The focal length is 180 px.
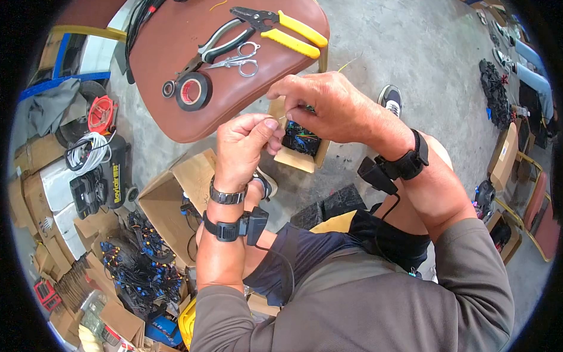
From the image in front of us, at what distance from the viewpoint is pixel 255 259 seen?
376 mm

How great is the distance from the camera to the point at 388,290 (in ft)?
0.58

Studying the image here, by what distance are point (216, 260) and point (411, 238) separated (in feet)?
1.34

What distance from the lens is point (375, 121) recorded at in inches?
7.21

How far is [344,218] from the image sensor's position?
0.53 metres

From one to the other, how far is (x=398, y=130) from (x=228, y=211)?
0.26m

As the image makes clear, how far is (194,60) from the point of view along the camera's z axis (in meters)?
0.23

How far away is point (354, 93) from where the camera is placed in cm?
17.9

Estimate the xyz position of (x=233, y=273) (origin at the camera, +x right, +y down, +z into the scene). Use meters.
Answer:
(-0.089, 0.179, 0.294)

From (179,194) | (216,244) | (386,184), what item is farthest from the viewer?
(179,194)

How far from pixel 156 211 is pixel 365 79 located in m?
1.07

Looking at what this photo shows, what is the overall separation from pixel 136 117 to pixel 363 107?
115.8 centimetres

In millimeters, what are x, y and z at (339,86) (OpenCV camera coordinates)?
(62, -96, 172)

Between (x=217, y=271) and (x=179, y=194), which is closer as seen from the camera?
(x=217, y=271)

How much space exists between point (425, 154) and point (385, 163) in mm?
61

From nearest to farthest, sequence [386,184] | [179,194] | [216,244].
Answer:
1. [386,184]
2. [216,244]
3. [179,194]

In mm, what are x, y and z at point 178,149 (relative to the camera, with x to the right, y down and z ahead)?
(-527, -136, 819)

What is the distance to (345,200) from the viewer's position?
2.229 ft

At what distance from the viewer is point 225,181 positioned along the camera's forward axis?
0.24 m

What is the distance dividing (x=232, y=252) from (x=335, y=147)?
1.926ft

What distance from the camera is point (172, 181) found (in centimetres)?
81.2

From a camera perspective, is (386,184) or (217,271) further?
(217,271)
